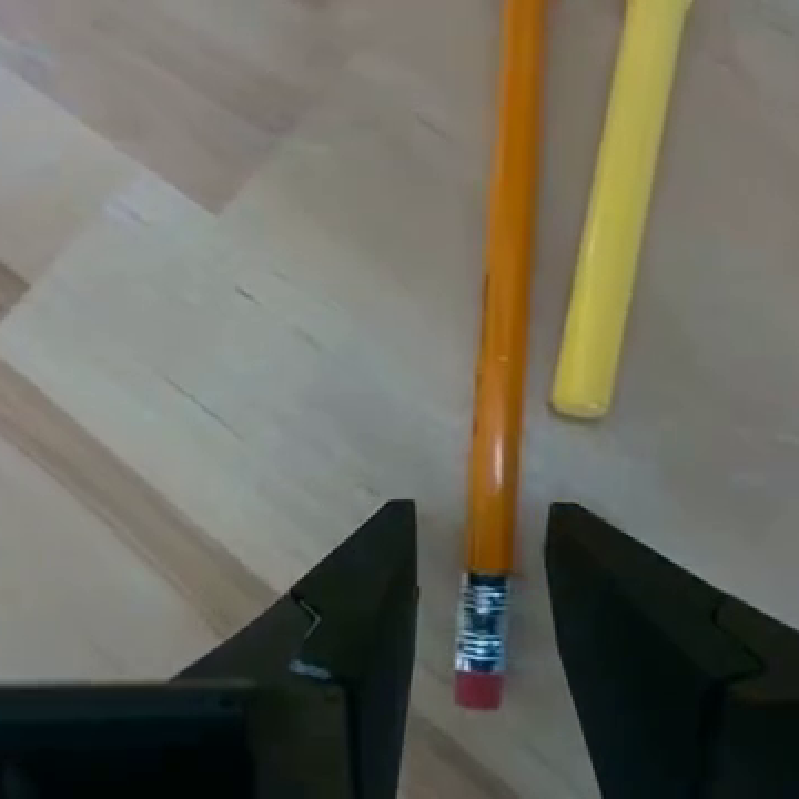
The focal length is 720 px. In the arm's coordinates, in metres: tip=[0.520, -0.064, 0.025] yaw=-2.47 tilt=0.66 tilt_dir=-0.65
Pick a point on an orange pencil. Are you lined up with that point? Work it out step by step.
Orange pencil: pixel (498, 334)
Where the gripper would land, going straight down: (484, 532)
Gap right in the picture ≈ 0.003 m
Gap up in the picture ≈ 0.032 m
Picture right, in the arm's axes = (cos(yaw), sin(yaw)) = (cos(-2.47), sin(-2.47)) = (-0.783, -0.622)
Picture up, in the arm's axes = (-sin(yaw), cos(yaw)) = (0.622, -0.783)
Move = gap right * picture right + gap up * picture up = 0.003 * (-0.783, -0.622) + 0.032 * (0.622, -0.783) = (0.018, -0.027) m
New position = tip + move = (0.520, -0.064) + (0.018, -0.027) = (0.538, -0.091) m
Length of the move = sqrt(0.018^2 + (-0.027)^2) = 0.032 m
Lined up (within 0.02 m)? 0.032 >= 0.02, so no
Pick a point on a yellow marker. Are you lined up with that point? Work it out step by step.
Yellow marker: pixel (626, 200)
Where the gripper would land, going straight down: (484, 532)
Gap right in the picture ≈ 0.025 m
Gap up in the picture ≈ 0.054 m
Picture right, in the arm's axes = (cos(yaw), sin(yaw)) = (cos(-2.47), sin(-2.47)) = (-0.783, -0.622)
Picture up, in the arm's axes = (-sin(yaw), cos(yaw)) = (0.622, -0.783)
Move = gap right * picture right + gap up * picture up = 0.025 * (-0.783, -0.622) + 0.054 * (0.622, -0.783) = (0.014, -0.058) m
New position = tip + move = (0.520, -0.064) + (0.014, -0.058) = (0.534, -0.122) m
Length of the move = sqrt(0.014^2 + (-0.058)^2) = 0.060 m
Lined up (within 0.02 m)? 0.060 >= 0.02, so no
